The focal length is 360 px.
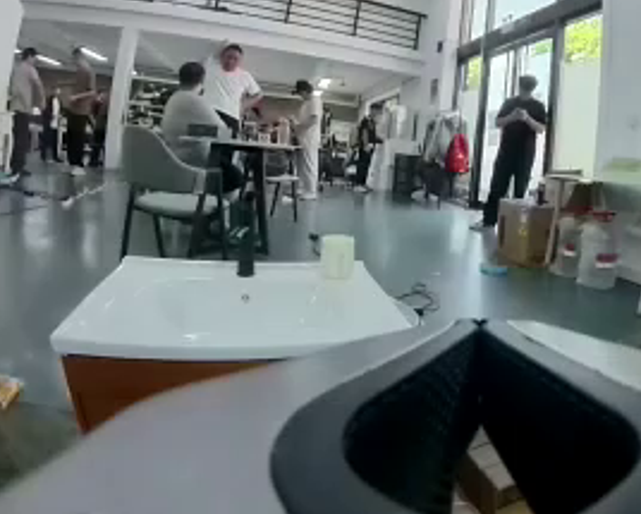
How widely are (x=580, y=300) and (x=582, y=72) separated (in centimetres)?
260.2

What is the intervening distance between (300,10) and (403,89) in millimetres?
2682

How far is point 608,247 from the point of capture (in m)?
1.91

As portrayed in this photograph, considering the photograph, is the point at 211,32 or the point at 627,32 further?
the point at 211,32

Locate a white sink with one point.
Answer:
(221, 309)

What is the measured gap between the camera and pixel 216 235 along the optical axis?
117.92 inches

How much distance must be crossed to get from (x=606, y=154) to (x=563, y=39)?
175.4cm

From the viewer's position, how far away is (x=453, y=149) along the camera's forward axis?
4.81 m

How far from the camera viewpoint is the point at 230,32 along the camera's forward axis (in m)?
5.82

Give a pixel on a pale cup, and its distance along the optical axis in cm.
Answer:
(336, 254), 101.5 cm

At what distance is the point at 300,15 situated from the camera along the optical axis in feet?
19.48

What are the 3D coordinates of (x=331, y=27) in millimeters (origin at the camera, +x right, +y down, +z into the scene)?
(-99, -4238, 6212)

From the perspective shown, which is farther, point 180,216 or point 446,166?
point 446,166

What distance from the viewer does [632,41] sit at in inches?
70.05

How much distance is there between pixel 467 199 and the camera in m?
5.35

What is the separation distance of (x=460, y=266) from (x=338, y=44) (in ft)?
17.57

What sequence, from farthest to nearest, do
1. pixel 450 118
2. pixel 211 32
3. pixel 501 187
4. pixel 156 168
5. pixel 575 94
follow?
pixel 211 32
pixel 450 118
pixel 501 187
pixel 575 94
pixel 156 168

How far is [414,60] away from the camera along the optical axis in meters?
6.38

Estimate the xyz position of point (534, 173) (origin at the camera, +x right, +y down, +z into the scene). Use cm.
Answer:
(239.8, -89.0, 359.2)
